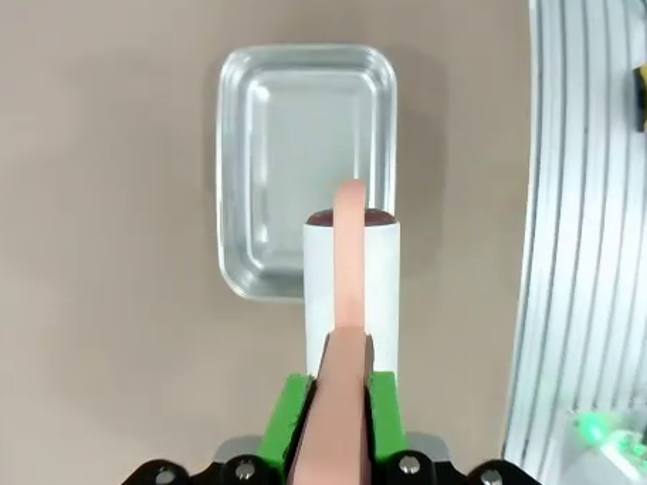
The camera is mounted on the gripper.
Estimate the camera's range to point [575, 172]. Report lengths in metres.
0.544
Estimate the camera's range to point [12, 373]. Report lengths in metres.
0.463
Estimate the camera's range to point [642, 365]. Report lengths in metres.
0.572
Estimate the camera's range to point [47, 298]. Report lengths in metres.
0.446
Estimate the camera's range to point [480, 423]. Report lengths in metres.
0.441
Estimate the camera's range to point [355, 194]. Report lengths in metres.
0.190
